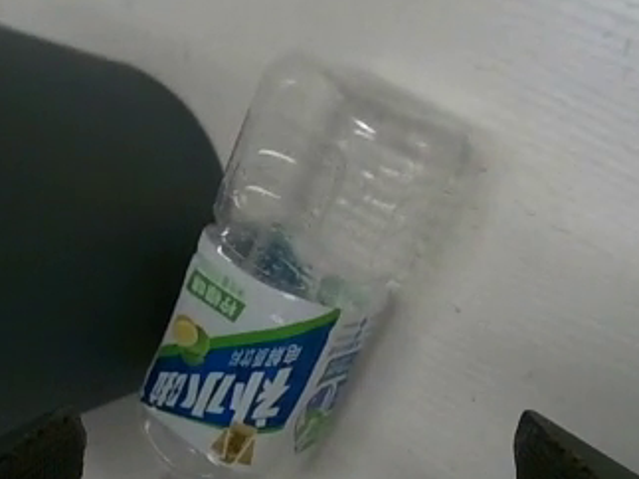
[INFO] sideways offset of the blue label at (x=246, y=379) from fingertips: Left by 0.023 m.
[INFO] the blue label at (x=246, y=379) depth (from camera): 0.271 m.
